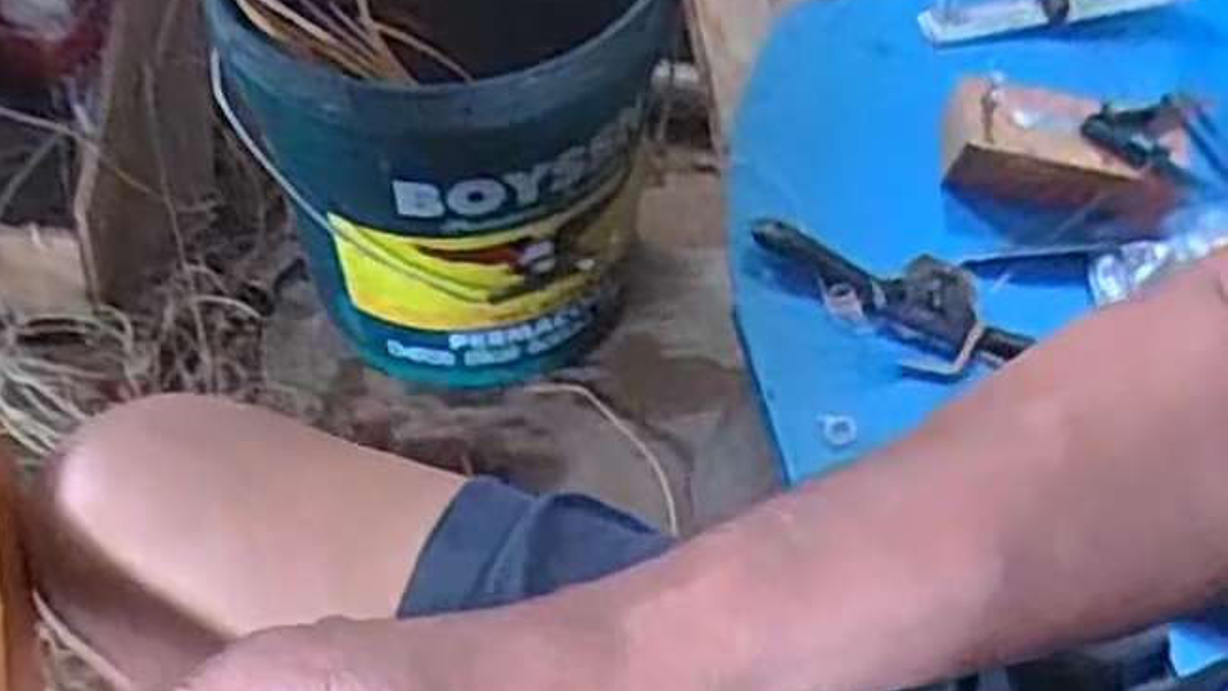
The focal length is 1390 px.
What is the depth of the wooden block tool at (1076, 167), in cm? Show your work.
Edges: (939, 127), (1186, 166)
Actual span parallel to the image plane ≈ 13.9 cm
Span in pixels = √((1186 - 939)² + (166 - 127)²) = 250 px
Distance from the camera = focal length · actual span / span in pixels = 1390 · 13.9 / 250 = 77.3 cm
